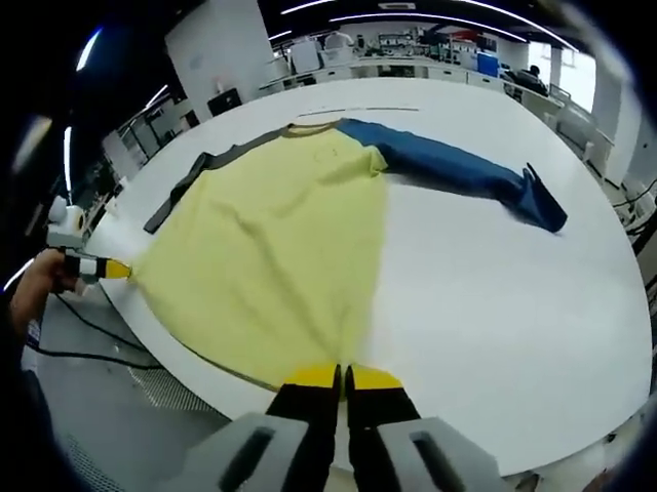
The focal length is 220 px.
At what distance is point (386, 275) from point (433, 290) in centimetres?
3.8

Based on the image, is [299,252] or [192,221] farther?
[192,221]

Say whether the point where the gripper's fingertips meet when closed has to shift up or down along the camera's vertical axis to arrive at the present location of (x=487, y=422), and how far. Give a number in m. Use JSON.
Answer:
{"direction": "down", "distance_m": 0.048}

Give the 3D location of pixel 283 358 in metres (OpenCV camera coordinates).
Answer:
(-0.040, 0.067, 0.141)

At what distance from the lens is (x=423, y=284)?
0.15 meters

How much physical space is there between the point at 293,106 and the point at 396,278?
2.262 feet

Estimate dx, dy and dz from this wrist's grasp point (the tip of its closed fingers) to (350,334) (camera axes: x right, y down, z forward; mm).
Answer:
(-4, -8, 14)

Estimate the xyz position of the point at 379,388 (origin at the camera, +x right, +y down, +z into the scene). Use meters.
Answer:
(0.017, 0.053, 0.081)

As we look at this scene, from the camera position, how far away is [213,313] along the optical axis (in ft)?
0.55

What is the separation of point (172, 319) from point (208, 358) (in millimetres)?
70

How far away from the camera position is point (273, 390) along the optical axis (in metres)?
0.13

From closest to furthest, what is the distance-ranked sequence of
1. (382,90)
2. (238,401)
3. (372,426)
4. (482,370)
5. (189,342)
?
(372,426), (482,370), (238,401), (189,342), (382,90)

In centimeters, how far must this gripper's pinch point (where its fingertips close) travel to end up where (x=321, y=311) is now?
4.2

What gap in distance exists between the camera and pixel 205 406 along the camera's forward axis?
0.13 meters

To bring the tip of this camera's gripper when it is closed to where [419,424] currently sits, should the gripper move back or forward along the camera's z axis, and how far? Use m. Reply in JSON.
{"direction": "back", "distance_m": 0.074}

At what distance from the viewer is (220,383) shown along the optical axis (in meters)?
0.14

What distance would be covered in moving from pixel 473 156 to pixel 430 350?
10.45 inches

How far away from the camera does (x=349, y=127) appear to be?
330 mm

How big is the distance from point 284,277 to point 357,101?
528 millimetres

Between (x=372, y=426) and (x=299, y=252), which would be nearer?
(x=372, y=426)

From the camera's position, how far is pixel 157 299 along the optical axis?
0.19 metres

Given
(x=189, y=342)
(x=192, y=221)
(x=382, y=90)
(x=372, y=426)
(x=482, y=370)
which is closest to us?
(x=372, y=426)

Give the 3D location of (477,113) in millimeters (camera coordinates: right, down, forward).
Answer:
(339, -373, 351)

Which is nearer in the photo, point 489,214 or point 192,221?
point 489,214

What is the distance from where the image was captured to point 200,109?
1.88m

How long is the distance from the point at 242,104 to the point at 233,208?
2.66 metres

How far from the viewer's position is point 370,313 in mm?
149
